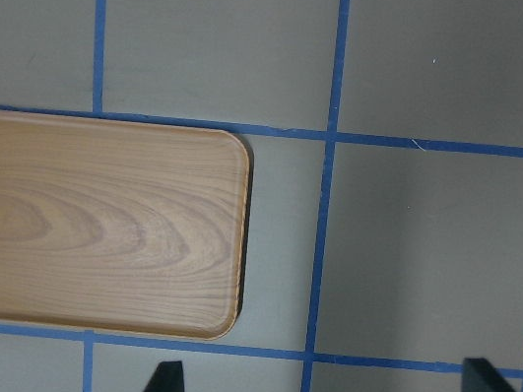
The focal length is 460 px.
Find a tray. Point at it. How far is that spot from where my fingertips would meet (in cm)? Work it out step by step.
Where the fingertips would meet: pixel (319, 371), depth: about 16.0 cm
Tray: pixel (105, 225), depth: about 48.6 cm
Forward = object depth - fingertip depth = 48.6 - 16.0 = 32.6 cm
Right of the fingertips: about -20.2 cm
Down from the fingertips: about -3.9 cm
Total distance = sqrt(forward^2 + right^2 + down^2) = sqrt(32.6^2 + (-20.2)^2 + (-3.9)^2) = 38.5 cm
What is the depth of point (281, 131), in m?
0.473
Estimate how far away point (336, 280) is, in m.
0.492
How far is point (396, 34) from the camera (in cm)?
45.9
